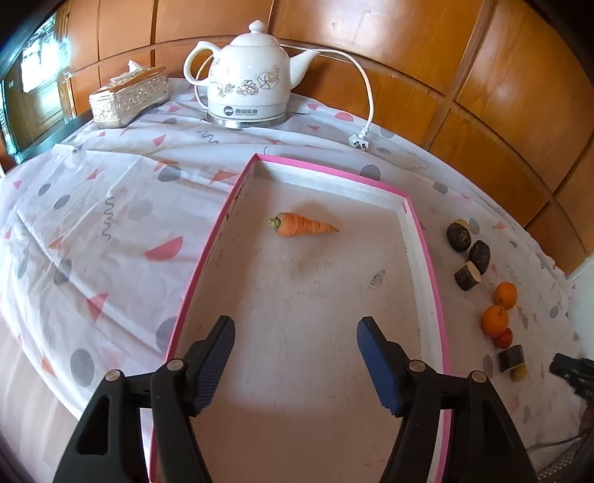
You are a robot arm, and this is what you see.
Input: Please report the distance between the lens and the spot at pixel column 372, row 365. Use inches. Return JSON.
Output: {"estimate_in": 3.2}
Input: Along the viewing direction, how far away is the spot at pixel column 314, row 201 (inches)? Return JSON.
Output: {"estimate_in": 9.5}
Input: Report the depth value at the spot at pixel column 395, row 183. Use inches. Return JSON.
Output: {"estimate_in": 11.6}
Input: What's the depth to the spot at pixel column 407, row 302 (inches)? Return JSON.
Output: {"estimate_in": 7.5}
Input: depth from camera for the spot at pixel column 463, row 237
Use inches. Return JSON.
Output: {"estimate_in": 10.0}
